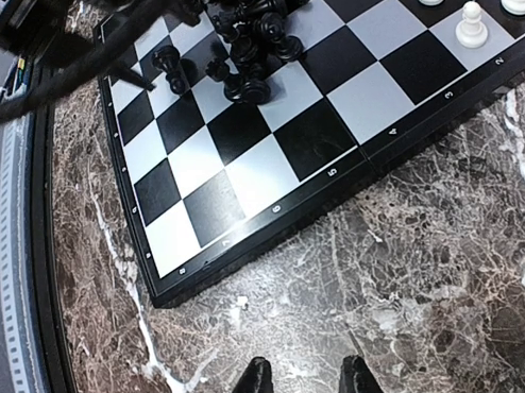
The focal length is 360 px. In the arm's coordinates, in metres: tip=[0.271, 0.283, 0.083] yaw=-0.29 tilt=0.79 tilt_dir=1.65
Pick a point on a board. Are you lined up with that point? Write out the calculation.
Board: pixel (221, 176)
Spot straight below the gripper: (359, 338)
Error right in the picture ≈ -0.067 m
Error up in the picture ≈ 0.082 m
Picture right, in the arm's axes = (cos(yaw), sin(yaw)) = (cos(-0.29), sin(-0.29)) = (0.958, -0.286)
Picture up, in the arm's axes = (-sin(yaw), cos(yaw)) = (0.286, 0.958)
Move = error right × picture right + error up × picture up = -0.067 × (0.958, -0.286) + 0.082 × (0.286, 0.958) = (-0.041, 0.098) m
New position = tip + move = (0.271, 0.283) + (-0.041, 0.098) = (0.230, 0.381) m
Length of the move = √((-0.041)² + 0.098²) = 0.106 m
Lined up (within 0.02 m)? 0.106 ≥ 0.02, so no
